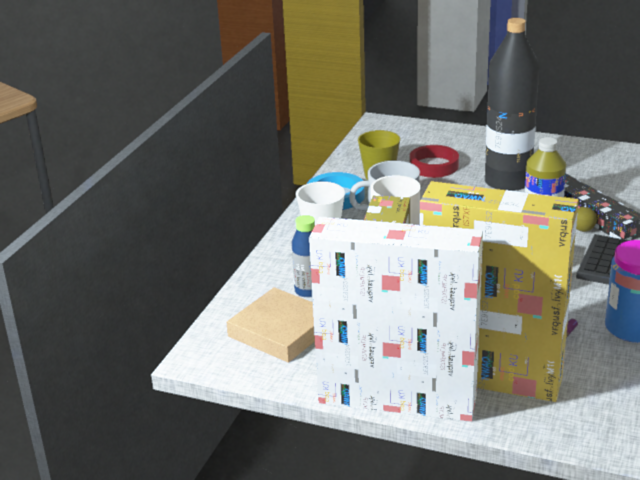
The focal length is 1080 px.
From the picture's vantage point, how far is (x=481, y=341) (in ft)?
4.786

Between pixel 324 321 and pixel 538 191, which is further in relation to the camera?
pixel 538 191

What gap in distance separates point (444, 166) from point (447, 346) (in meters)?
0.714

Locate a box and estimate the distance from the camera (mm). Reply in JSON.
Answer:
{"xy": [275, 324], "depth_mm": 1603}

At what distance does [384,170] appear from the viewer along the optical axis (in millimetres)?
1943

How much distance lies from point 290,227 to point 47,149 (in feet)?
6.771

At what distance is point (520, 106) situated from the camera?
190.7 centimetres

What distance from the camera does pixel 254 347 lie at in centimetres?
160.2

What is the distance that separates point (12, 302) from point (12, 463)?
90.6 centimetres

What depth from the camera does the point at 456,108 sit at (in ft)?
12.743

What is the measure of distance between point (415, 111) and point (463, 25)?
0.360 metres

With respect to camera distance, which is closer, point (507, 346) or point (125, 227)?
point (507, 346)

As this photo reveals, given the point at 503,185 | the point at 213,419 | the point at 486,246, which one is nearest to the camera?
the point at 486,246

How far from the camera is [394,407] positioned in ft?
4.786

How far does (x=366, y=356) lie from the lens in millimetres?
1426

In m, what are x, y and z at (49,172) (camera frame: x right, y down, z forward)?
(-0.900, -0.225, 3.592)

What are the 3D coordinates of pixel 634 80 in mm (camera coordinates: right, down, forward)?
(1183, -600, 4057)

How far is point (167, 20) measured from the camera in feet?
15.978
